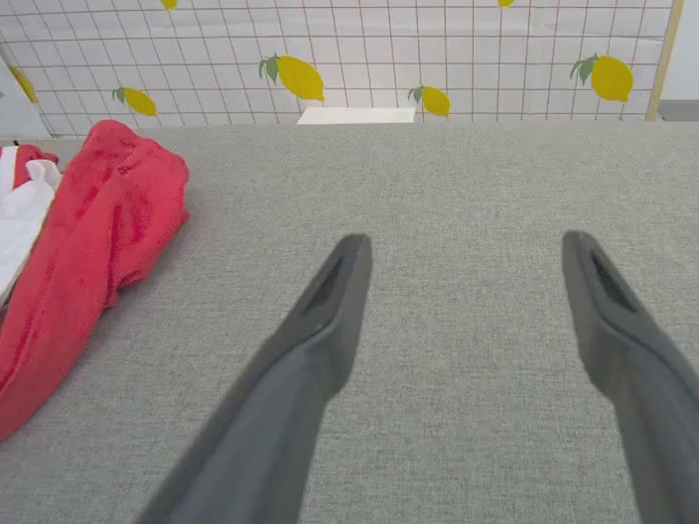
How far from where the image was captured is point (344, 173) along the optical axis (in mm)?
363

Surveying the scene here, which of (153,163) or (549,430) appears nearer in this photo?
(549,430)

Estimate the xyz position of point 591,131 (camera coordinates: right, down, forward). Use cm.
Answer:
(20.5, -11.2, 37.6)

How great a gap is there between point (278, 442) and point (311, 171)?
0.315 metres

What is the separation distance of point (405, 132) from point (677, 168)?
223 millimetres

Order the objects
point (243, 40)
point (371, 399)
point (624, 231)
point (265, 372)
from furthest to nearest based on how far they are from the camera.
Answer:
point (243, 40) → point (624, 231) → point (371, 399) → point (265, 372)

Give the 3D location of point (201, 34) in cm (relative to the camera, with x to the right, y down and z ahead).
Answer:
(-26.8, -41.7, 90.5)

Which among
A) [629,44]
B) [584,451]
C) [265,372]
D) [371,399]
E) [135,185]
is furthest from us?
[629,44]

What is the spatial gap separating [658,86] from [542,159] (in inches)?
25.92

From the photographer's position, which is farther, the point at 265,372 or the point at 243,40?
the point at 243,40

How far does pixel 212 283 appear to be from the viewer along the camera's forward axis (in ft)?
0.964

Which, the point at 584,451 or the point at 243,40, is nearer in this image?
the point at 584,451

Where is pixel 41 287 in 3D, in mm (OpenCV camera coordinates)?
(-141, 11, 254)

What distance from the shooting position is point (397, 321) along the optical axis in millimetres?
249

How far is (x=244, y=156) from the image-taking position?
40.8 centimetres

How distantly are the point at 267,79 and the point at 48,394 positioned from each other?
800mm

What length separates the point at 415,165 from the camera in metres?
0.360

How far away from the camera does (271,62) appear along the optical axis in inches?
35.99

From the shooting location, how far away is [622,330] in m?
0.071

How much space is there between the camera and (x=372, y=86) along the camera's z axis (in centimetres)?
90.5

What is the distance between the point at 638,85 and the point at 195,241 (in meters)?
0.836

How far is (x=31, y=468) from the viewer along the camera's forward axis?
23.5 centimetres

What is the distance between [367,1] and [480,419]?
2.576 feet
